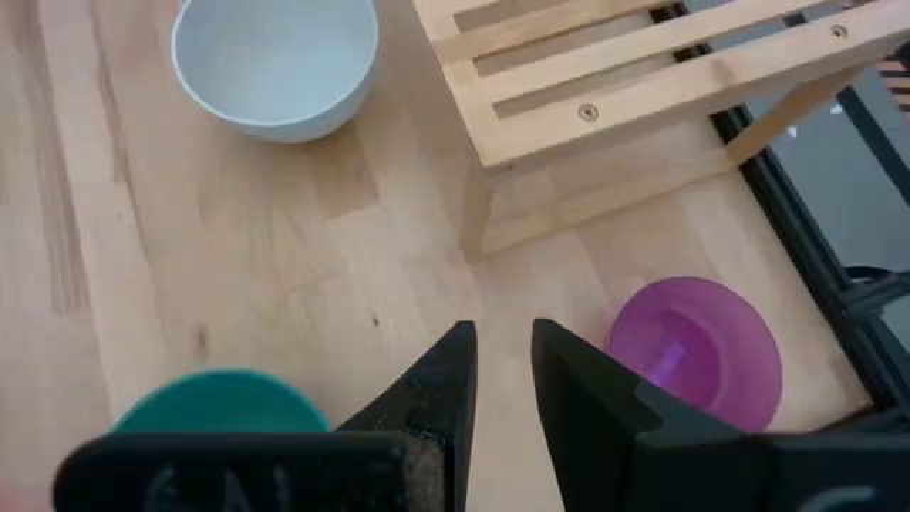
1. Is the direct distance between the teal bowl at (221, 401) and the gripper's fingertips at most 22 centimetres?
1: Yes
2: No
2
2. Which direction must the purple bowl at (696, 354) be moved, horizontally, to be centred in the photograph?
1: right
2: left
2
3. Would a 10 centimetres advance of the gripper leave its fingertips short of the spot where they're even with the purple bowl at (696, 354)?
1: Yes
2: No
1
